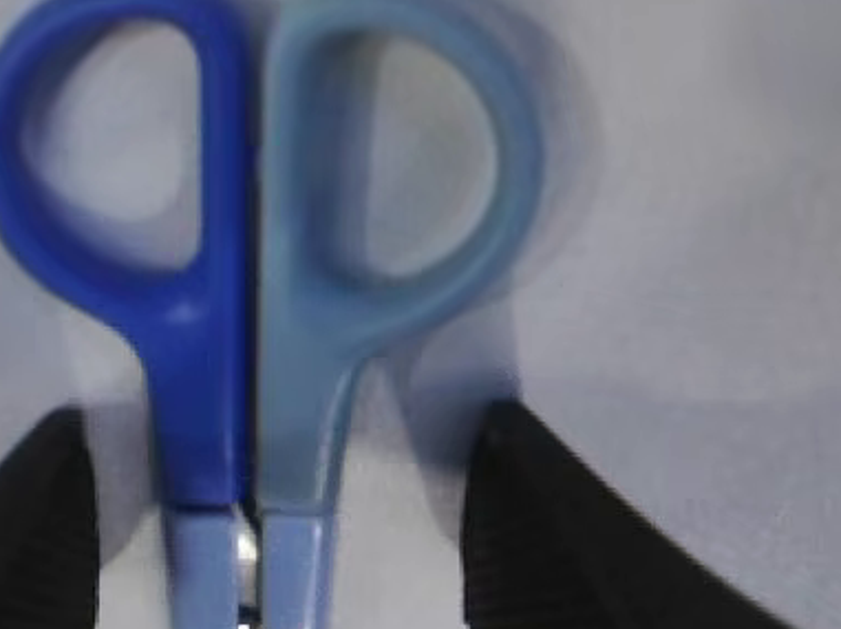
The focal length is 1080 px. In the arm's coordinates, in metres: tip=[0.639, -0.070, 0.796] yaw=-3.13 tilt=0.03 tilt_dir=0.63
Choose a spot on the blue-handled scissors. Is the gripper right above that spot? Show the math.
Blue-handled scissors: pixel (254, 254)
Spot straight below the gripper: (274, 437)
Error right in the picture ≈ -0.002 m
Error up in the picture ≈ 0.026 m
Picture right, in the arm's axes = (cos(yaw), sin(yaw)) = (cos(-3.13), sin(-3.13)) = (-1.000, -0.012)
Picture up, in the arm's axes = (-sin(yaw), cos(yaw)) = (0.012, -1.000)
Move = error right × picture right + error up × picture up = -0.002 × (-1.000, -0.012) + 0.026 × (0.012, -1.000) = (0.002, -0.026) m
Target = tip + move = (0.639, -0.070) + (0.002, -0.026) = (0.641, -0.096) m
Length of the move = √(0.002² + (-0.026)²) = 0.026 m
Lined up (within 0.02 m)? 0.026 ≥ 0.02, so no
